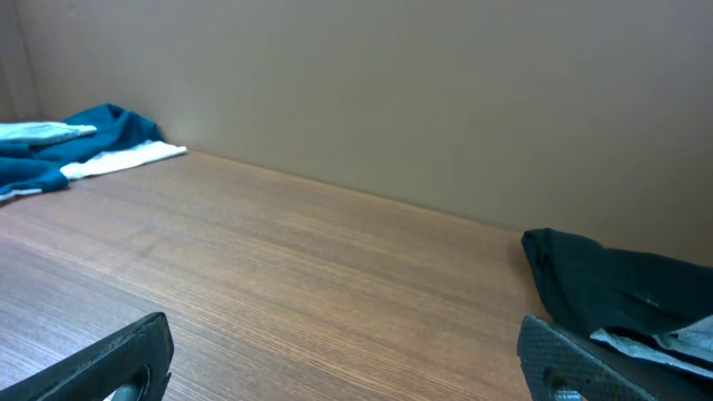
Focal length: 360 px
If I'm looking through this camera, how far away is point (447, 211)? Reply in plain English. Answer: About 63.3 centimetres from the camera.
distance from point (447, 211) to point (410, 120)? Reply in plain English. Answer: Around 17.0 centimetres, point to point.
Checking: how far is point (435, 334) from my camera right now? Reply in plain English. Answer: That's 36.5 centimetres.
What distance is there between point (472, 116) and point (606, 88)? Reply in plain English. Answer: Somewhere around 17.5 centimetres.
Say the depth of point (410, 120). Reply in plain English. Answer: 59.1 centimetres, roughly.
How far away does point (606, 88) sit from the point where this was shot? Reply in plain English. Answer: Its depth is about 48.3 centimetres.
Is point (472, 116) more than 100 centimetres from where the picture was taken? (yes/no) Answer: no
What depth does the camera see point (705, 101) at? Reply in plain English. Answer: Roughly 45.5 centimetres.
